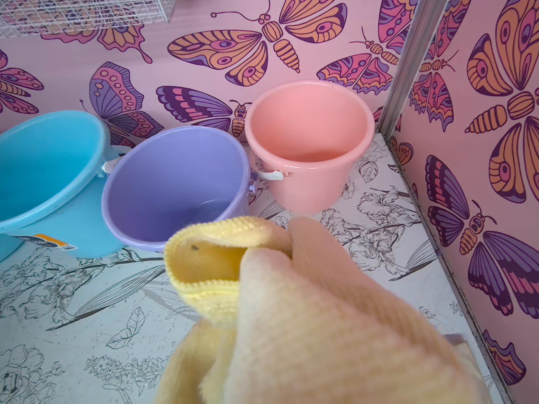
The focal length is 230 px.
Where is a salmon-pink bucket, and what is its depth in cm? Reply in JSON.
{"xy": [308, 122], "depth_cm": 48.3}
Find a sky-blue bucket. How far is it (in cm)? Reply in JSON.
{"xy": [36, 169], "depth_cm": 39.9}
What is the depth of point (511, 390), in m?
0.364
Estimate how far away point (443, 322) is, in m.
0.382
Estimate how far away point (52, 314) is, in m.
0.407
